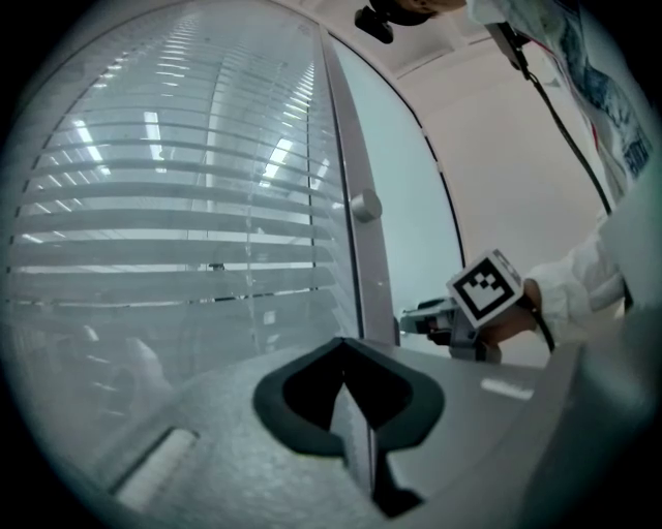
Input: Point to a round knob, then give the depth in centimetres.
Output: (363, 207), 13.9 cm
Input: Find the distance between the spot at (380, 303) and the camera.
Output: Approximately 14.5 cm.
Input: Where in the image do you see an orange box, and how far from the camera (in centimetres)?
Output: Not in the image.
